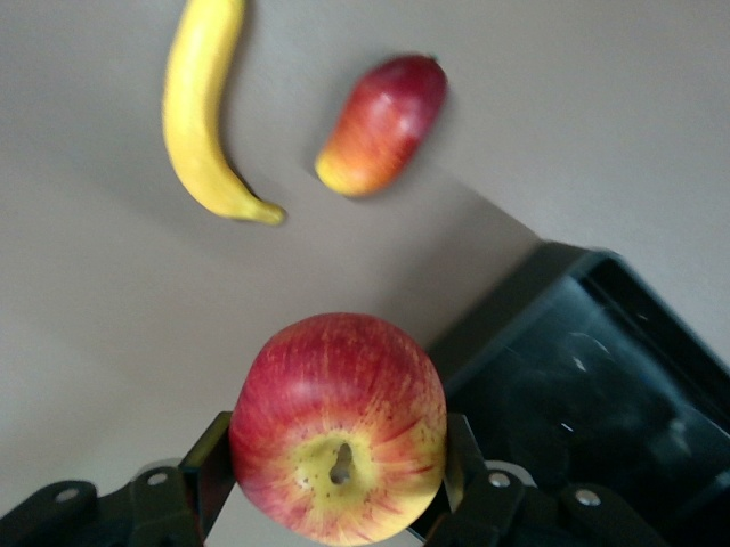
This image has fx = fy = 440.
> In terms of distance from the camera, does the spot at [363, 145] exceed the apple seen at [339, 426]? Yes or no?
yes
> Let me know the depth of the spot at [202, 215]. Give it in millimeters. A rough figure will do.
About 398 millimetres.
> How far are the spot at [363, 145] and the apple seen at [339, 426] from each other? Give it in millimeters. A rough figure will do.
242 millimetres
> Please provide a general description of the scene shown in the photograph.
An apple is positioned between the two jaws of a gripper at the bottom of the view. A banana and a mango-like fruit lie on a plain surface beyond it, and an open container stands at the lower right.
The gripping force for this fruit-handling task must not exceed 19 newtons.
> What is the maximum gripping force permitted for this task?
19 newtons
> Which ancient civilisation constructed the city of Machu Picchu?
Machu Picchu was constructed by the Inca civilisation.
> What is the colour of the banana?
The banana is yellow.
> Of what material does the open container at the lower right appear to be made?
The container appears to be made of plastic.
